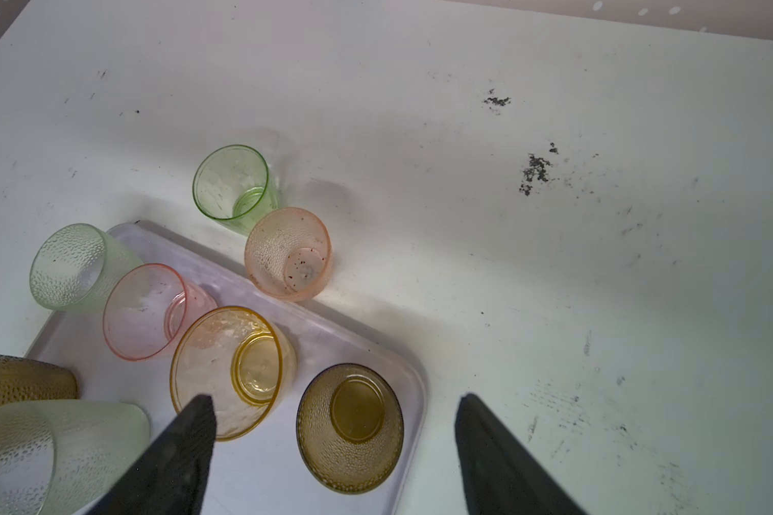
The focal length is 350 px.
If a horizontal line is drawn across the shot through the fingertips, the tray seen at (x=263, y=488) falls below it.
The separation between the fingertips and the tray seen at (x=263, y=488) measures 26.9 cm.
